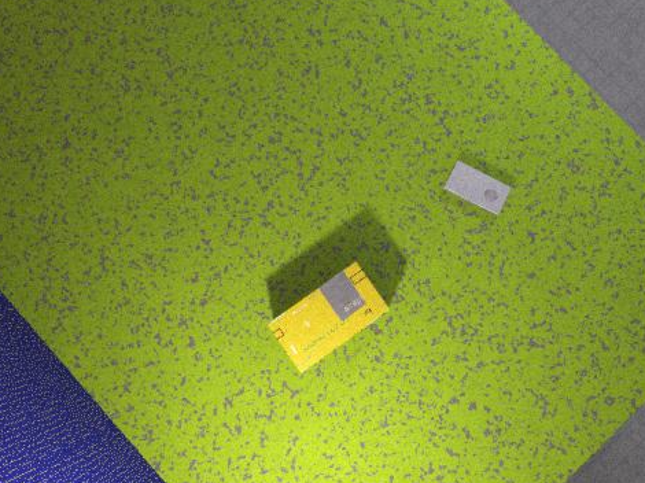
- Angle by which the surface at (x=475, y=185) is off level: 0 deg
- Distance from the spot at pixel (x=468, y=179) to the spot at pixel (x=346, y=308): 0.282 meters
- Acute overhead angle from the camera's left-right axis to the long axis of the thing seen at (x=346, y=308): 35 deg
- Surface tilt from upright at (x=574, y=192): 90 deg
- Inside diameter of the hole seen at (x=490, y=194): 0.022 meters
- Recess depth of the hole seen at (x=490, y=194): 0.008 meters
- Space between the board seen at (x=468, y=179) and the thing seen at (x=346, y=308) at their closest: 0.181 meters
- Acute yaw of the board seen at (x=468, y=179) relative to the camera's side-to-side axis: 28 deg
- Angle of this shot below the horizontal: 84 deg
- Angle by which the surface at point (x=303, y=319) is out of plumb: 90 deg
